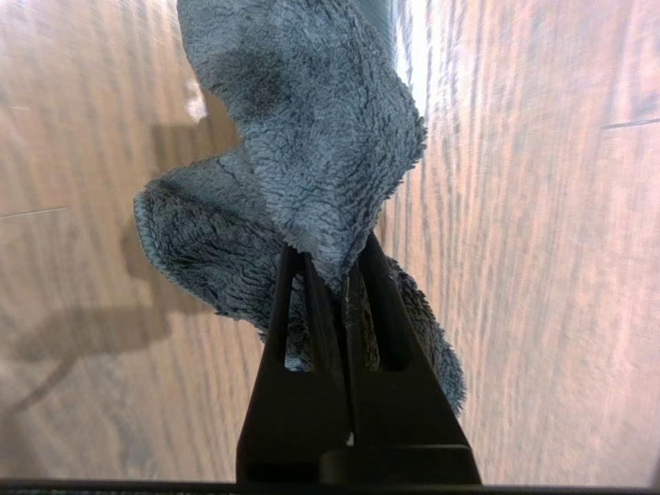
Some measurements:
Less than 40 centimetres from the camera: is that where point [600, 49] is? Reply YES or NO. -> YES
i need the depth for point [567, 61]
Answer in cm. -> Maybe 22.1 centimetres.
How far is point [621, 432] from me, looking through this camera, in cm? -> Maybe 34.3 centimetres.
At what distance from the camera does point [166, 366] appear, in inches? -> It's roughly 9.2 inches from the lens.
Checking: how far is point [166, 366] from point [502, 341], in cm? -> 19.9 centimetres
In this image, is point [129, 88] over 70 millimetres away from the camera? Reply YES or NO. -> YES
